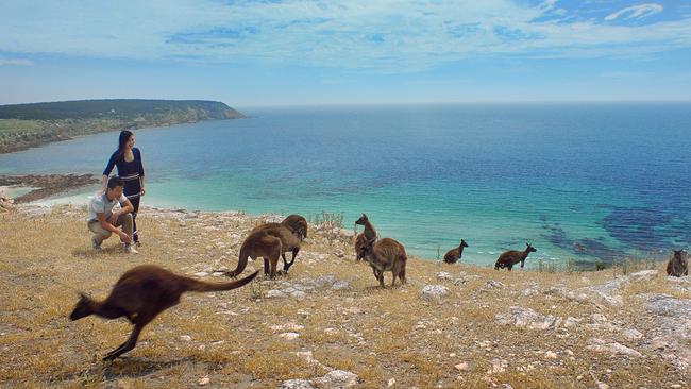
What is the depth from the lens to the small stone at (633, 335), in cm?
668.0
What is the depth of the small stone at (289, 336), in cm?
686.3
